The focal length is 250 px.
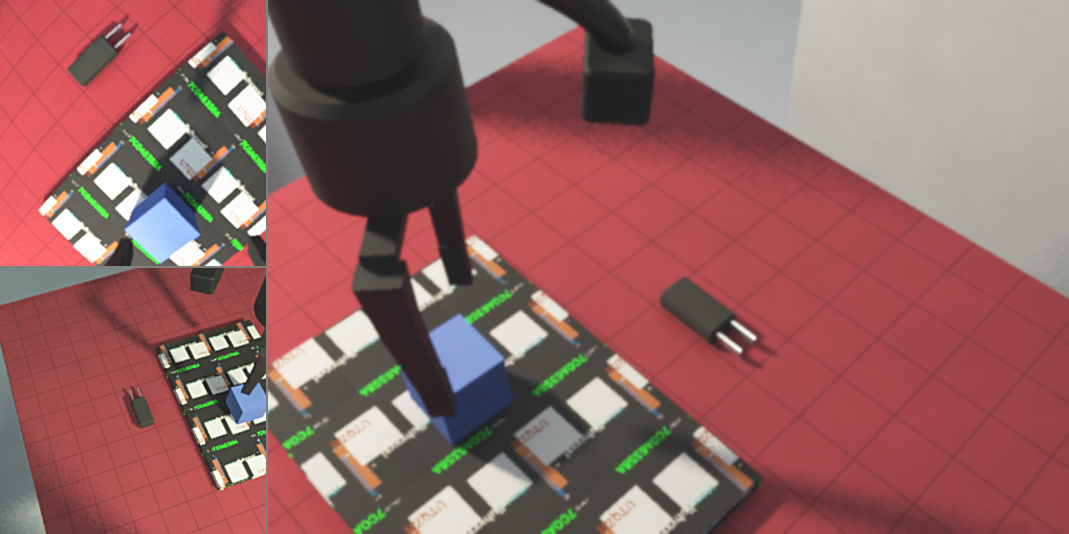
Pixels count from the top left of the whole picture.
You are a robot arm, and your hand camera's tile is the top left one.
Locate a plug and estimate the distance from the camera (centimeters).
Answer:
(95, 59), 21.1 centimeters

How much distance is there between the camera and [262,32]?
20.1cm

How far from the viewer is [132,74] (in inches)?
8.79

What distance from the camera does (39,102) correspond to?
0.24m

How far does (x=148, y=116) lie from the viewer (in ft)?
0.70

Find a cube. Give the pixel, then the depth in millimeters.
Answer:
(162,223), 178 millimeters

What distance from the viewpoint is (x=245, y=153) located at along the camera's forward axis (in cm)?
20.4

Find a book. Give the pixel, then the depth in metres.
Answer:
[203,159], 0.210 metres

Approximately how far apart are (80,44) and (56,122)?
7.8 centimetres

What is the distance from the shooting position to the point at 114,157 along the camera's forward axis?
0.22 metres

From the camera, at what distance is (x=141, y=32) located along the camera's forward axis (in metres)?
0.22

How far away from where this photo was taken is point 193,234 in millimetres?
176

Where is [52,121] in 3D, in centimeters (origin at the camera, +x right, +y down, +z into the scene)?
(-8.0, -1.2, 23.9)

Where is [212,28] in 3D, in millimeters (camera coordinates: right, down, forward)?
(70, -97, 208)
